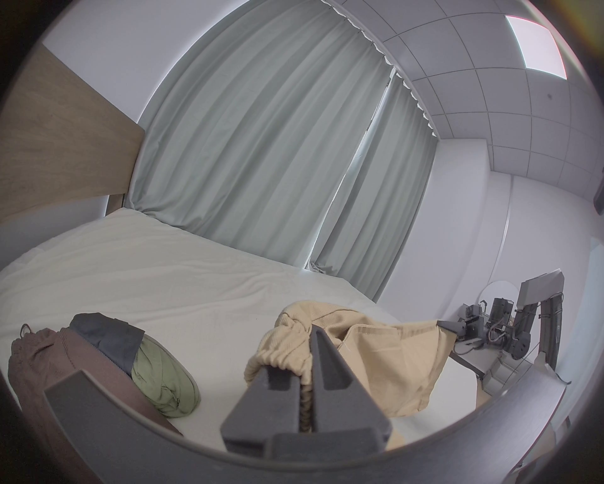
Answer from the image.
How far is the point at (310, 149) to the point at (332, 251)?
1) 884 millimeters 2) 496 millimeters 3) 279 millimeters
1) 884 millimeters
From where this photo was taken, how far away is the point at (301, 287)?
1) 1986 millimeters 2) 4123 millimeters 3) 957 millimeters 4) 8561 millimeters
3) 957 millimeters
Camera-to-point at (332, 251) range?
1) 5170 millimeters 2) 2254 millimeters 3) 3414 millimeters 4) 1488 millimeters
4) 1488 millimeters
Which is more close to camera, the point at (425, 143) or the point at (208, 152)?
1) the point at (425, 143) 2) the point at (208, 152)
2) the point at (208, 152)
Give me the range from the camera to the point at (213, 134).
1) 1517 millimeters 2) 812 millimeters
2) 812 millimeters
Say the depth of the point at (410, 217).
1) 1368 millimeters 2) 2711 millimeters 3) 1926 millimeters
3) 1926 millimeters
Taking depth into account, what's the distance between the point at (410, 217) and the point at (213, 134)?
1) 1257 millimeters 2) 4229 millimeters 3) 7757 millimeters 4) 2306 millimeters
4) 2306 millimeters
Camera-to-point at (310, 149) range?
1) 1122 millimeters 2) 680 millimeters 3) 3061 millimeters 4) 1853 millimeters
1) 1122 millimeters
